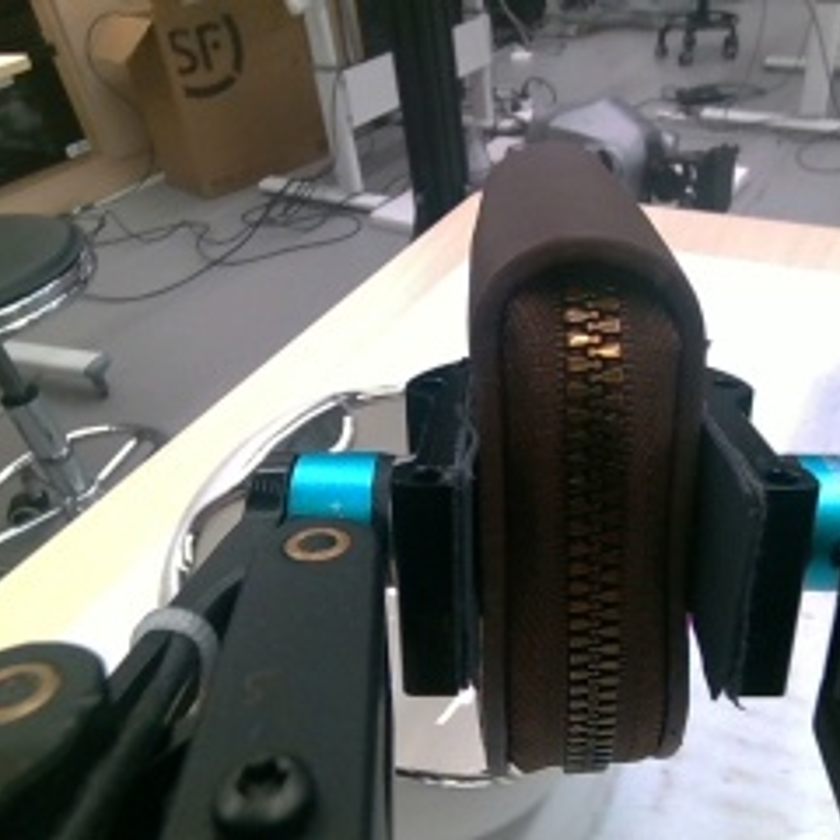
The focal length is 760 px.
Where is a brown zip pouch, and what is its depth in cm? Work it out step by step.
Location: (582, 309)
Edge pixels: (481, 458), (694, 458)
Size in the image = 694 − 481 = 213 px
Actual size ≈ 2.5 cm
Distance = focal length × actual size ÷ size in the image = 760 × 2.5 ÷ 213 = 8.9 cm
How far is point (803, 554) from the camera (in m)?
0.08
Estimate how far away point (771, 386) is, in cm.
41.5
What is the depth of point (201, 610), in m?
0.07
